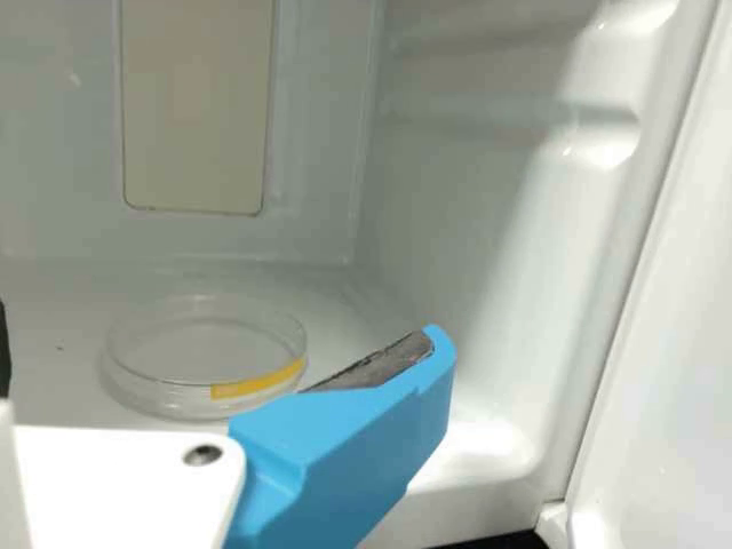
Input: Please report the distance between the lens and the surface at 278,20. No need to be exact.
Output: Approx. 15 inches
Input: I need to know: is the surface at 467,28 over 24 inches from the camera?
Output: No
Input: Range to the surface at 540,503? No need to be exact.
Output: Approx. 9 inches
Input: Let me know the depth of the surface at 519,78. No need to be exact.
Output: Approx. 9 inches
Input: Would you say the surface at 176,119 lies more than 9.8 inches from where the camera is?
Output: Yes
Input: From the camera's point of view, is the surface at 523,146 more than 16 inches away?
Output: No
